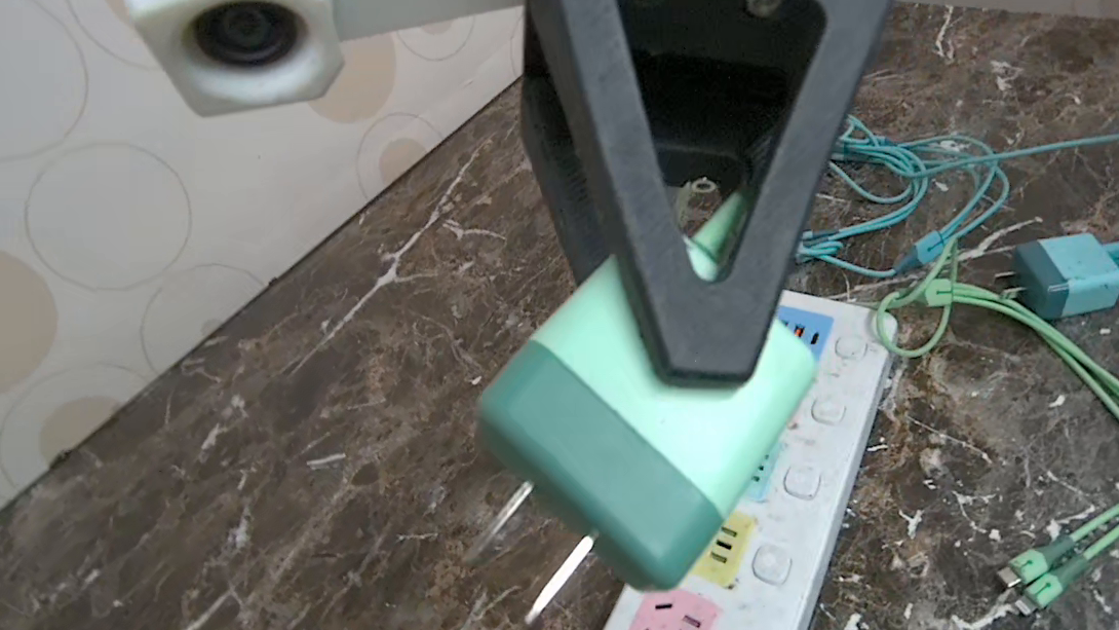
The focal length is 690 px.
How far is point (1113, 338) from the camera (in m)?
0.387
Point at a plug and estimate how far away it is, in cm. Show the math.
Position in the image: (1069, 275)
Edges: (1068, 236), (1081, 313)
Span in the image = √((1081 - 1068)² + (313 - 236)²) = 78 px
True span ≈ 4.3 cm
Distance from the camera = focal length · true span / span in the image = 690 · 4.3 / 78 = 38.0 cm
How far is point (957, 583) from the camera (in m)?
0.317
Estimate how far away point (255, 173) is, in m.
0.592
